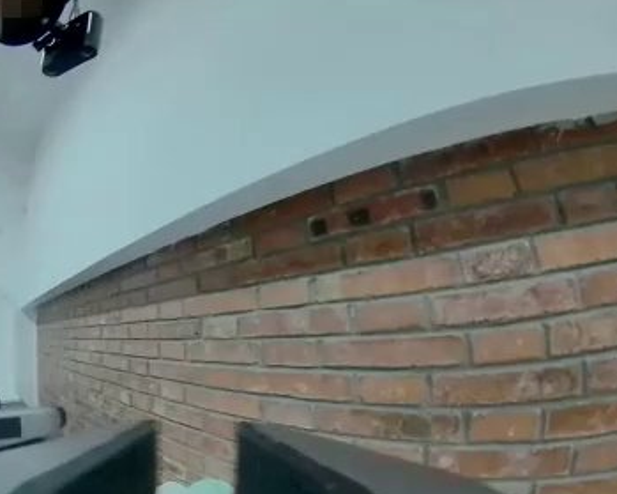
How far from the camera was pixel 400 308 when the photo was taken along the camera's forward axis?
0.447m

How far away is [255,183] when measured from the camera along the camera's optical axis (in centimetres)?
44.2

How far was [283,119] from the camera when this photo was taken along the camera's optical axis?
43.6 cm

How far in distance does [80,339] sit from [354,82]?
140.1 cm

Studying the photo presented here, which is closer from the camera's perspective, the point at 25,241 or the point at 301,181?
the point at 301,181

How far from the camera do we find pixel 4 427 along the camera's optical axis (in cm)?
8.2

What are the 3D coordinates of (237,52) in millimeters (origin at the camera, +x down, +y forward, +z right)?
(-425, 524, -117)

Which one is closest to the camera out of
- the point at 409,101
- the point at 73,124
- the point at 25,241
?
the point at 409,101

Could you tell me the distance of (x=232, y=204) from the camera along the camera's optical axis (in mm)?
504

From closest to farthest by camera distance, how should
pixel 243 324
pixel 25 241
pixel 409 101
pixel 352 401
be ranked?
pixel 409 101
pixel 352 401
pixel 243 324
pixel 25 241

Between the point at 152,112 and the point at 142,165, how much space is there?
0.549 feet

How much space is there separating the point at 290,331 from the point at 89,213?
0.815 meters

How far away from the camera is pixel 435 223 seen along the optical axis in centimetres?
45.5

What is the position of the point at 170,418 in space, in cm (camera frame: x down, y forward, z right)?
(47.5, 56.9, -34.8)

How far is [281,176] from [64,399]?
1.619 m

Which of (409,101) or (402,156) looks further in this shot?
(402,156)

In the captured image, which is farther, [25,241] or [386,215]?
[25,241]

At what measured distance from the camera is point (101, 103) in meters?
0.889

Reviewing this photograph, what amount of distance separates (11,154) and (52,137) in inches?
32.42

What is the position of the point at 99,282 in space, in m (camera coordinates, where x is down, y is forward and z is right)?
(0.125, 0.874, -0.854)

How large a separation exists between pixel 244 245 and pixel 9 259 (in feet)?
7.749

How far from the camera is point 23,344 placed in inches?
46.46

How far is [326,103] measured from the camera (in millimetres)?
409
